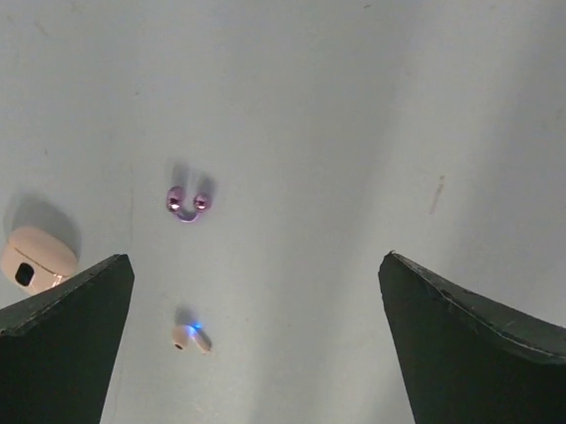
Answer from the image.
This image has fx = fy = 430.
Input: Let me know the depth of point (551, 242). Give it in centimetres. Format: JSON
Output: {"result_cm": 27.8}
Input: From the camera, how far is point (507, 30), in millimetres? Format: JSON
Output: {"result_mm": 255}
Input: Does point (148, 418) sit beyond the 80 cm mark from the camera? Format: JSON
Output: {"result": false}
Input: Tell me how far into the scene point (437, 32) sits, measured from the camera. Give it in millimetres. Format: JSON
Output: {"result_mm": 259}
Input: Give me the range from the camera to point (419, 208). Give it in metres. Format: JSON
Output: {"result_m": 0.281}
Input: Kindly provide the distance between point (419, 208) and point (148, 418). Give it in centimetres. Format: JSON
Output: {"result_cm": 26.2}
